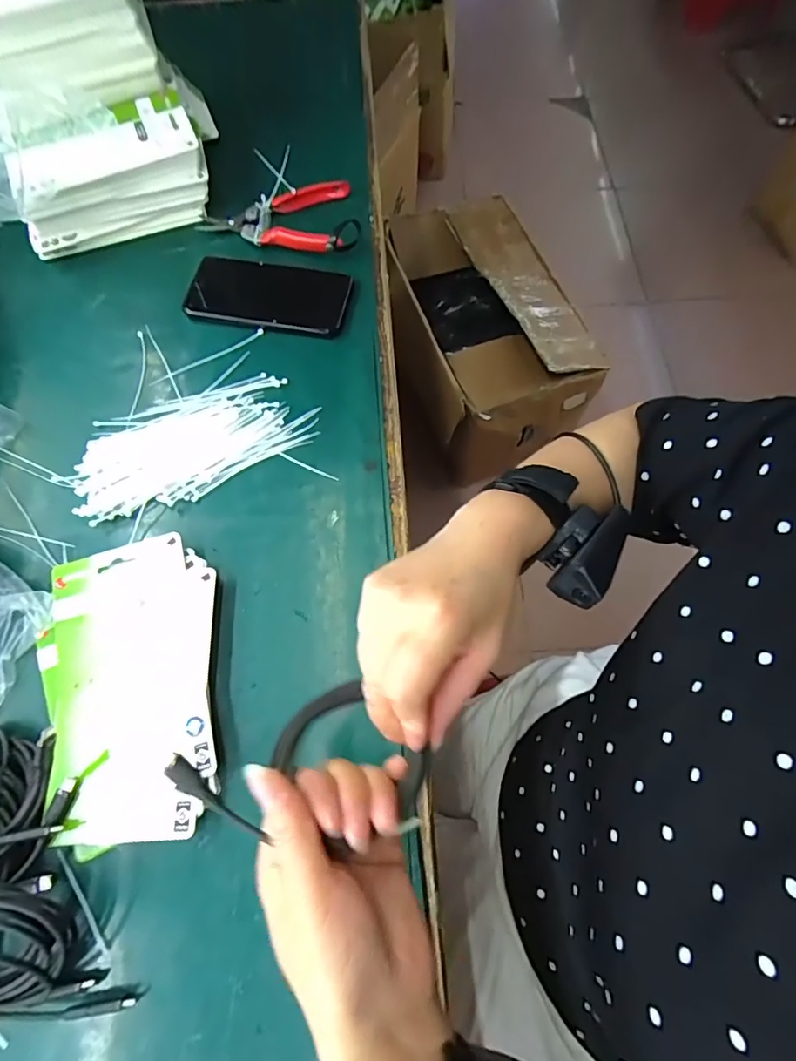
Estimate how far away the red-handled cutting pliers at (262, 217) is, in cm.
52.4
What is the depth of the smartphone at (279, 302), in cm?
48.6
